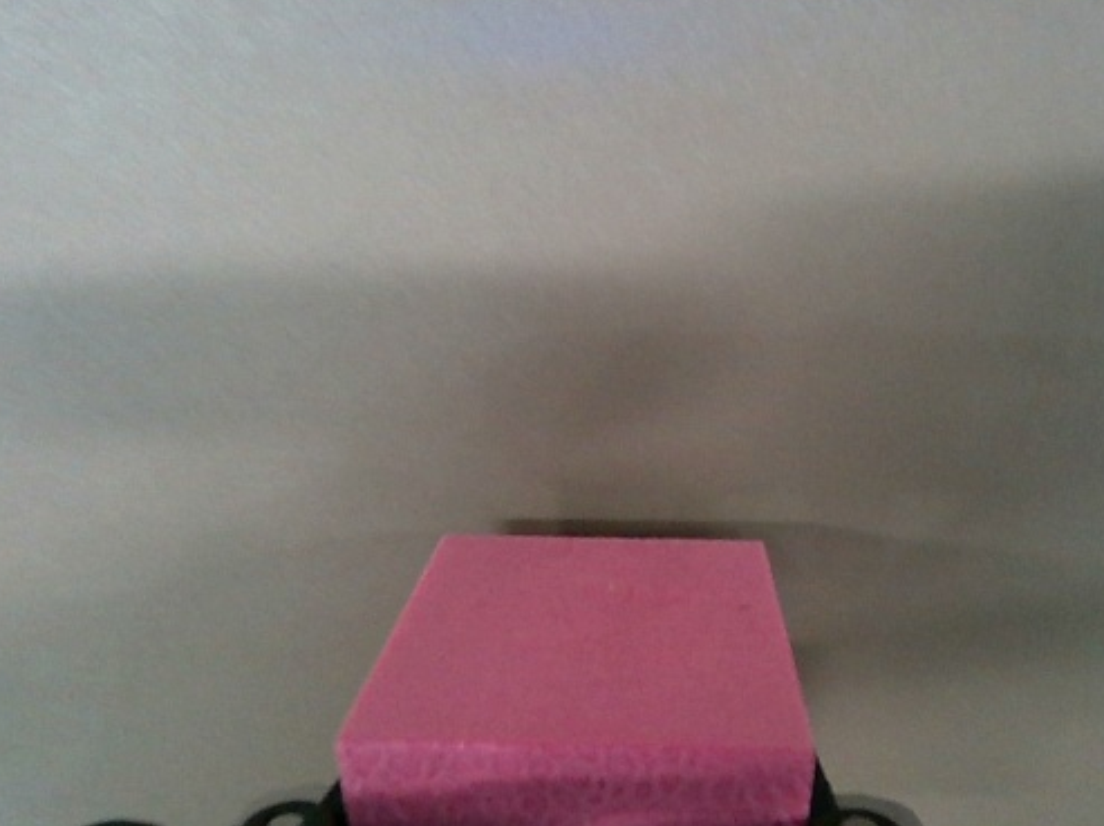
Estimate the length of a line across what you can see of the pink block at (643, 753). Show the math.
Physical size: about 5.9 cm
Edges: (339, 753), (811, 753)
Size in the image = 811 - 339 = 472 px
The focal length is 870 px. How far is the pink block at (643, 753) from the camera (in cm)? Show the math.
Distance from the camera = focal length * physical size / size in the image = 870 * 5.9 / 472 = 10.9 cm
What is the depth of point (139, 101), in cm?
14.3
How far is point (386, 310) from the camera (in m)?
0.155
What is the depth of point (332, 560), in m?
0.173
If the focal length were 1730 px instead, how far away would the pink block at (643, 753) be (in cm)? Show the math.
Distance from the camera = focal length * physical size / size in the image = 1730 * 5.9 / 472 = 21.6 cm
